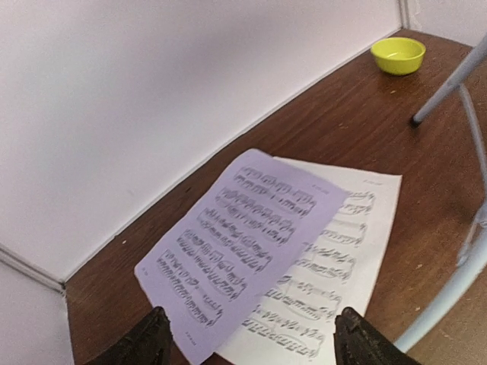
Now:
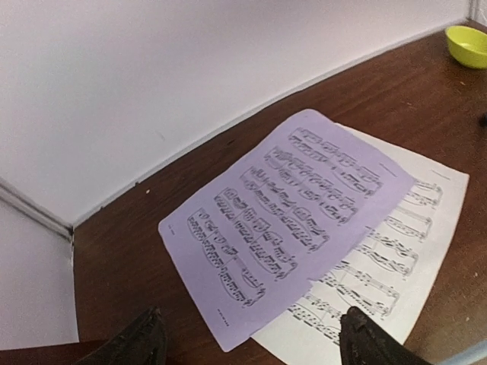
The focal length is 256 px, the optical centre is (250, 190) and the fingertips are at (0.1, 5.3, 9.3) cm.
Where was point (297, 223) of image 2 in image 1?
[245, 250]
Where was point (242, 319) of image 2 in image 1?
[206, 337]
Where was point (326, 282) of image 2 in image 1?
[272, 296]
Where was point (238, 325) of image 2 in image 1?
[203, 344]
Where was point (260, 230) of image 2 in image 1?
[215, 261]
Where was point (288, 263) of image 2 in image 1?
[239, 285]
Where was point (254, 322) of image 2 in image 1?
[216, 339]
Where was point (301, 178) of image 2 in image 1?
[246, 211]
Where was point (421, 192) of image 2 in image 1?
[355, 202]
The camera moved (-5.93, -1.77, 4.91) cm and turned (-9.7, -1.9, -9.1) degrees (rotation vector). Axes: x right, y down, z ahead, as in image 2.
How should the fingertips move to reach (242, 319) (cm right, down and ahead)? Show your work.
Match in image 1: (206, 337)
Lens distortion: too large to triangulate
Estimated depth ≈ 25.6 cm
Right of the camera ≈ -0.8 cm
Down from the camera ≈ 14.1 cm
Offset = (right, down, depth) - fingertips = (-0.8, 14.1, 25.6) - (0.1, 5.3, 9.3) = (-0.9, 8.8, 16.3) cm
Between the fingers? no
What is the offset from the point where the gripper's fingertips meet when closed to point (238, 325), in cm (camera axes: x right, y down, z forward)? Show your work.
Match in image 1: (203, 344)
Lens distortion: too large to triangulate
Estimated depth ≈ 25.3 cm
Right of the camera ≈ -1.3 cm
Down from the camera ≈ 14.8 cm
Offset = (right, down, depth) - fingertips = (-1.3, 14.8, 25.3) - (0.1, 5.3, 9.3) = (-1.4, 9.5, 16.0) cm
Between the fingers? no
